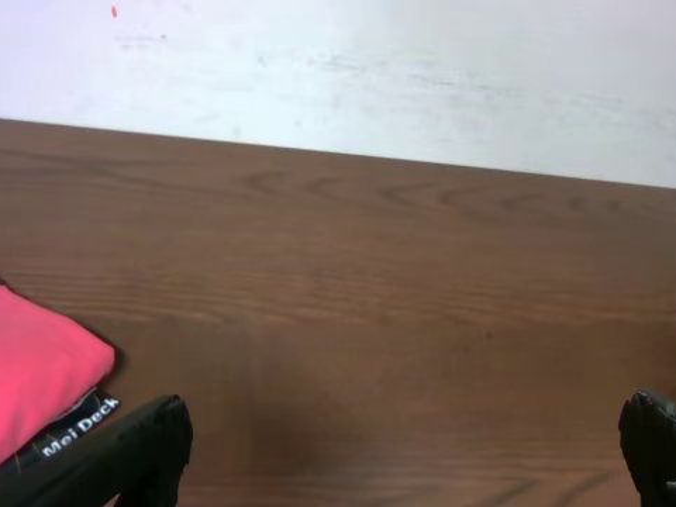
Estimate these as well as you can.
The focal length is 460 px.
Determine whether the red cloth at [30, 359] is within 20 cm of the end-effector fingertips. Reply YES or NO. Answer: NO
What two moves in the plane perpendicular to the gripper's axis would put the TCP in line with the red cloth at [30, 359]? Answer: left by 28.3 cm; down by 14.8 cm
